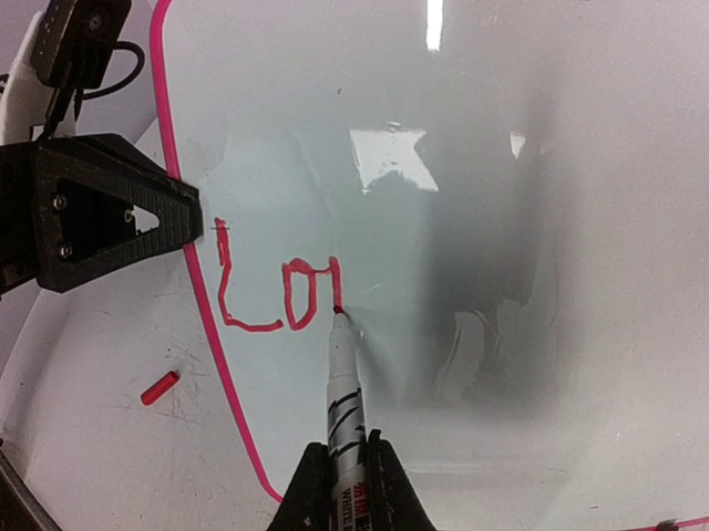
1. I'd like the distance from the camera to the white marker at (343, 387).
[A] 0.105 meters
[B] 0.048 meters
[A] 0.105 meters
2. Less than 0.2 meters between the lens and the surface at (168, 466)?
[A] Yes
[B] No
[B] No
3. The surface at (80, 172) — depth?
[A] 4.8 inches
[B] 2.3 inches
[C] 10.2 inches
[A] 4.8 inches
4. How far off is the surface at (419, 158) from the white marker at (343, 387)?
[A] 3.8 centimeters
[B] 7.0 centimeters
[B] 7.0 centimeters
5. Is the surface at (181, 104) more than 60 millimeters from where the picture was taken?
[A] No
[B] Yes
[B] Yes
